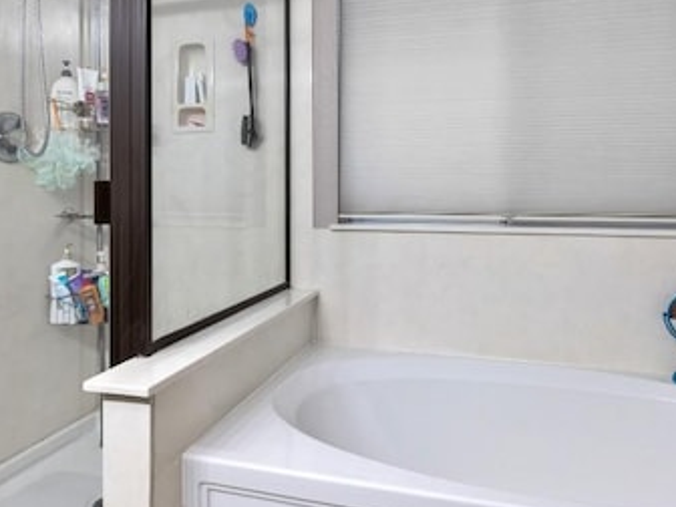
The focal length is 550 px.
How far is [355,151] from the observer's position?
1981 mm

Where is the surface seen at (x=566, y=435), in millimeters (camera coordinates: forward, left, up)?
(1717, -684, -533)

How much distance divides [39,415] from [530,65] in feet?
6.53

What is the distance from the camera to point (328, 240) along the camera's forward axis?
6.61 ft

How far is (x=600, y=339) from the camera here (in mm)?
1788

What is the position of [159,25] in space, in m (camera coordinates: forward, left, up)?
(1.26, 0.43, 0.55)

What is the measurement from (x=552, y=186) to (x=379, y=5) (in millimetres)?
881

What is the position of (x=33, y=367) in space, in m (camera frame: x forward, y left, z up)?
(1.85, 1.01, -0.36)

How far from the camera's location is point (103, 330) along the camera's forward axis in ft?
4.87

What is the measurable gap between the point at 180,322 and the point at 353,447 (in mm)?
695

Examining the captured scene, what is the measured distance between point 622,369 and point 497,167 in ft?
2.45

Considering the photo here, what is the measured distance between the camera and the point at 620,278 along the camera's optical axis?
1.74 metres

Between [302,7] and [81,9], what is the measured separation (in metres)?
0.82

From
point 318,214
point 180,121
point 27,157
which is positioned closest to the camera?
point 180,121

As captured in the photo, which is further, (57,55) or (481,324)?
(481,324)

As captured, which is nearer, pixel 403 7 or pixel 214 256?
pixel 214 256

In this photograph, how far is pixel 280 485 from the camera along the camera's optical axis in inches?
45.7

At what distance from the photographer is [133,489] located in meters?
1.14

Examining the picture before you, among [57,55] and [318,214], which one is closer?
[57,55]

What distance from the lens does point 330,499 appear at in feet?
3.72

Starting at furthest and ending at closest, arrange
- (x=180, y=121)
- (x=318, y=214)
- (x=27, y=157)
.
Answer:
(x=318, y=214) → (x=27, y=157) → (x=180, y=121)

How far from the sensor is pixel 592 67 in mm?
1723

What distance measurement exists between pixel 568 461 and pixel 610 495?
0.13 metres
